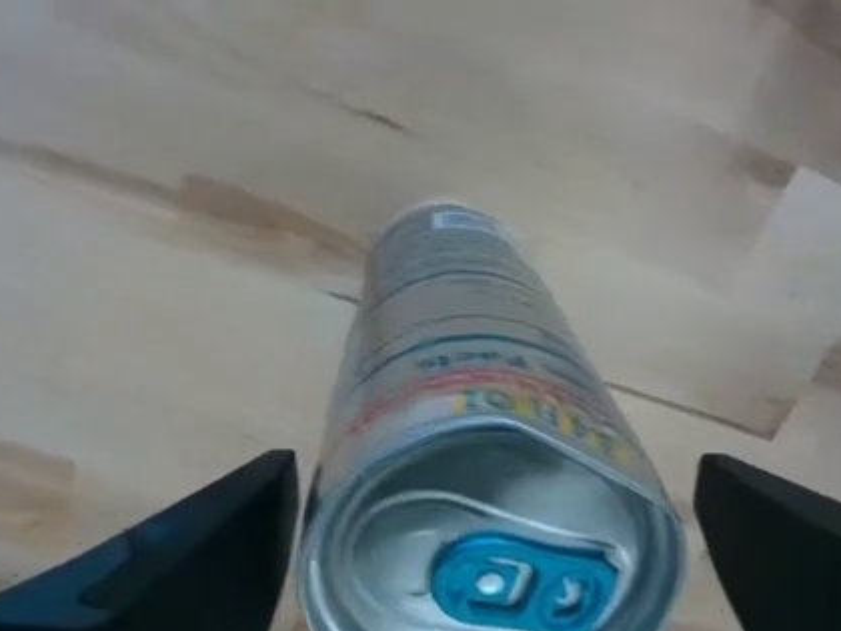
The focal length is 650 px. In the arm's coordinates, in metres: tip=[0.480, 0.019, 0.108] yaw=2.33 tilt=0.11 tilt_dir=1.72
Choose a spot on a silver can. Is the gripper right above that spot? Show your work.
Silver can: pixel (489, 563)
Going straight down, the gripper lands at: (500, 479)
Offset right in the picture ~ -0.005 m
Offset up in the picture ~ 0.001 m
Picture right, in the arm's axes = (cos(yaw), sin(yaw)) = (cos(2.33), sin(2.33)) = (-0.688, 0.725)
Picture up, in the arm's axes = (-sin(yaw), cos(yaw)) = (-0.725, -0.688)
Move = offset right * picture right + offset up * picture up = -0.005 * (-0.688, 0.725) + 0.001 * (-0.725, -0.688) = (0.003, -0.004) m
New position = tip + move = (0.480, 0.019) + (0.003, -0.004) = (0.483, 0.015) m
Distance to move = sqrt(0.003**2 + (-0.004)**2) = 0.005 m
Lined up (within 0.02 m)? 0.005 < 0.02, so yes
